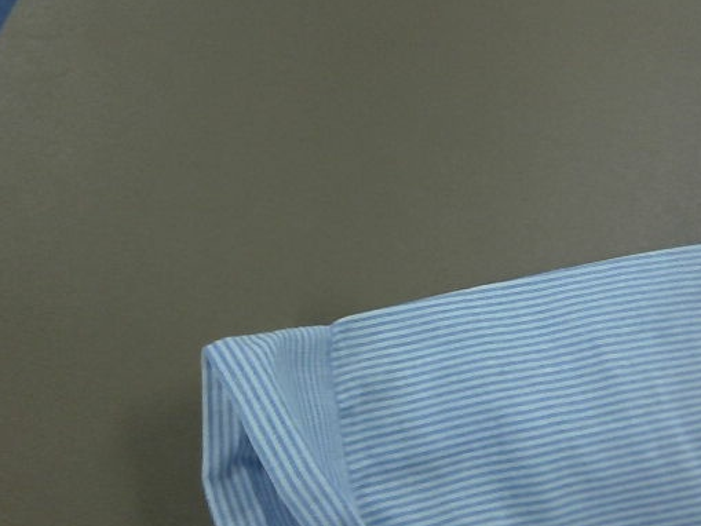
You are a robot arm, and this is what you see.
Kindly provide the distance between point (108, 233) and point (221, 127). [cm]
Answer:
5.4 cm
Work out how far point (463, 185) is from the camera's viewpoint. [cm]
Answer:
23.0 cm
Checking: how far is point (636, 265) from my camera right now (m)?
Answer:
0.226 m
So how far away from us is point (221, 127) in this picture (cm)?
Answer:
22.6 cm
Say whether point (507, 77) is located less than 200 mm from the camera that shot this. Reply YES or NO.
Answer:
NO
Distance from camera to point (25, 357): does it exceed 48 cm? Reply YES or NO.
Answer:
NO
